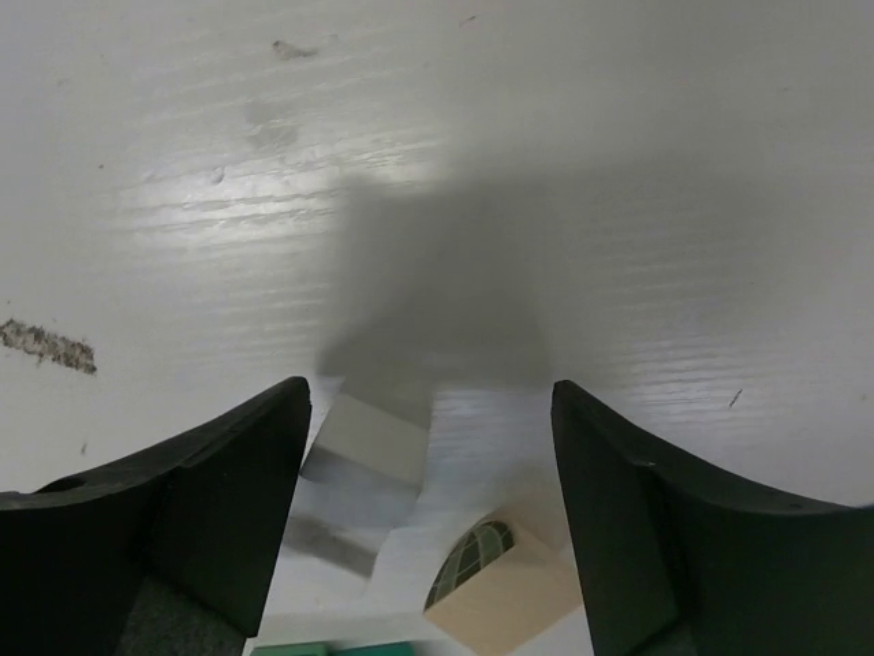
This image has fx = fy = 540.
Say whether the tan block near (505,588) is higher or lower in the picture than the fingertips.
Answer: Lower
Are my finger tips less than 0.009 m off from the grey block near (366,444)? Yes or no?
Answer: No
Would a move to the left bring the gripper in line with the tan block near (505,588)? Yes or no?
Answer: No
